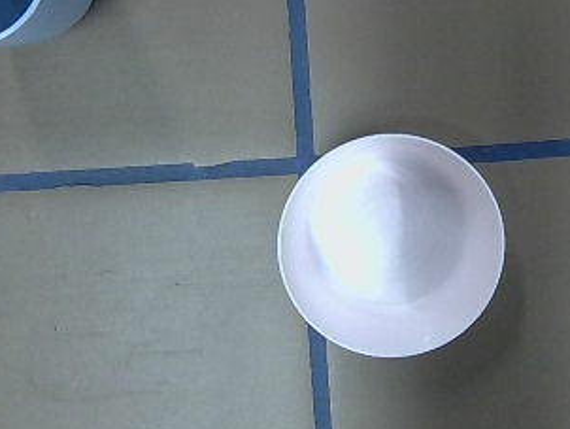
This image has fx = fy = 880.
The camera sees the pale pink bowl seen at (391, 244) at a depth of 49.5 cm.
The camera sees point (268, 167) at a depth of 49.8 cm.
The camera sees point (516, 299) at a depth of 49.6 cm.
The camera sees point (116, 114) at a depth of 50.2 cm.
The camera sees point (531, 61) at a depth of 47.5 cm.
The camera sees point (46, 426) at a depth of 53.4 cm.
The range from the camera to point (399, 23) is 47.9 cm.
